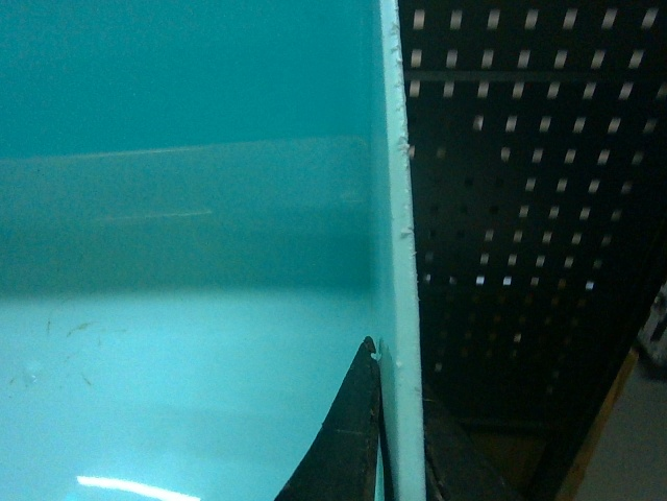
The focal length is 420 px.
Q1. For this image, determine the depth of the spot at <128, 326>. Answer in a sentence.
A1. It's roughly 0.178 metres from the lens.

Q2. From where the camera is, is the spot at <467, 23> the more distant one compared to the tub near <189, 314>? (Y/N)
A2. Y

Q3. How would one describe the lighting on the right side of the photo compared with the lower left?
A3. The right side is mostly dim and dark, whereas the lower left is noticeably brighter.

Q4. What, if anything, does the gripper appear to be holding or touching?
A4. The dark gripper fingers appear to be positioned on either side of the edge of a turquoise object, seemingly gripping it.

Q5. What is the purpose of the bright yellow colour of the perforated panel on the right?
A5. The perforated panel on the right is black rather than bright yellow.

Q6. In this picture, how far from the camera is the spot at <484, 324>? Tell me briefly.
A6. 0.646 metres, roughly.

